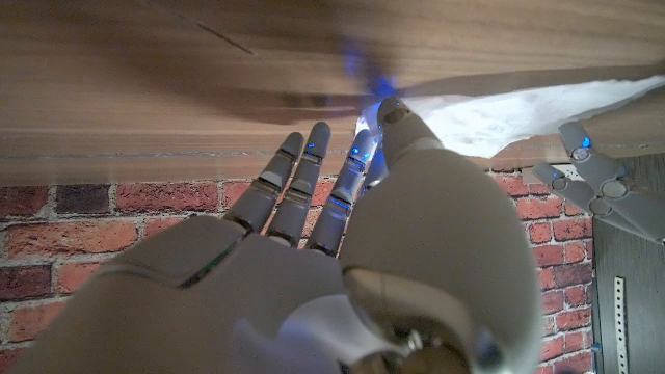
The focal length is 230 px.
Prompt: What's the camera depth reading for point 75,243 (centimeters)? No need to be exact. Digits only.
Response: 44

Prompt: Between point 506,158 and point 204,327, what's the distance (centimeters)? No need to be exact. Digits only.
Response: 56

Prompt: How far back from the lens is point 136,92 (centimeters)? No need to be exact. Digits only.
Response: 12

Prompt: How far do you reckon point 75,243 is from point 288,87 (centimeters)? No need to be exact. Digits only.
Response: 59

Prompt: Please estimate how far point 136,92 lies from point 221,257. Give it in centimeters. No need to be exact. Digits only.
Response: 11

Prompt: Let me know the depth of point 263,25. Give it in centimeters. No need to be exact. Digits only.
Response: 8

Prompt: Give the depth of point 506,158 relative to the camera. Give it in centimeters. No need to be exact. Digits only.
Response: 46

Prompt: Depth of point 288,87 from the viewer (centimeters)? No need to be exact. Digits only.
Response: 13

